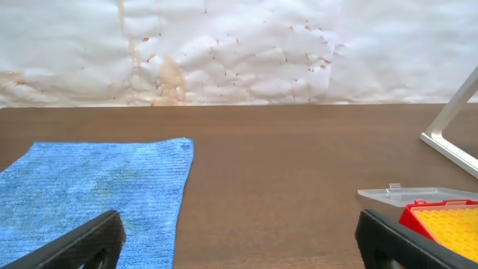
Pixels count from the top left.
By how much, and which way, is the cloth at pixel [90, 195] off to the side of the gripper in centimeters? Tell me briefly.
21.1 centimetres left, more or less.

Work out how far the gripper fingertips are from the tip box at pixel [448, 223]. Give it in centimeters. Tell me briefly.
Around 27.8 centimetres to the tip box at pixel [448, 223].

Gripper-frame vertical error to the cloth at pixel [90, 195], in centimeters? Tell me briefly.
It's 15.0 centimetres down in the gripper's frame.

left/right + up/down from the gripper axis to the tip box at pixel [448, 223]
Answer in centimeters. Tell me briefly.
The gripper should go 21.6 centimetres right and 11.9 centimetres down.

